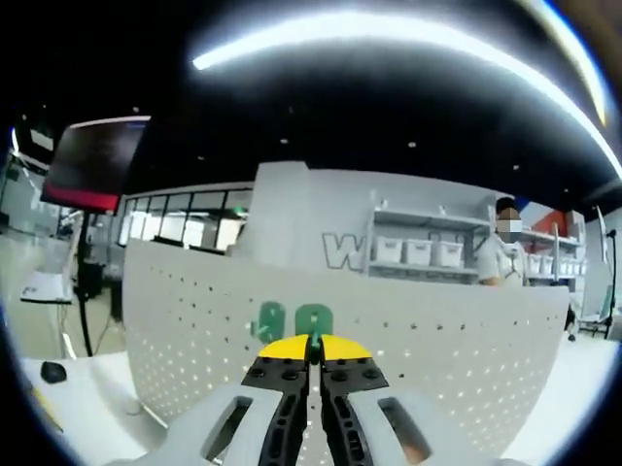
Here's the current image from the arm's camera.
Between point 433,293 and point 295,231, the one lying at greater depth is point 295,231.
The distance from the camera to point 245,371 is 0.18 m.
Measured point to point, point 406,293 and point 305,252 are 2.57 m apart.
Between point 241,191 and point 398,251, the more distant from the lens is point 241,191.
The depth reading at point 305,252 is 2.72 m.
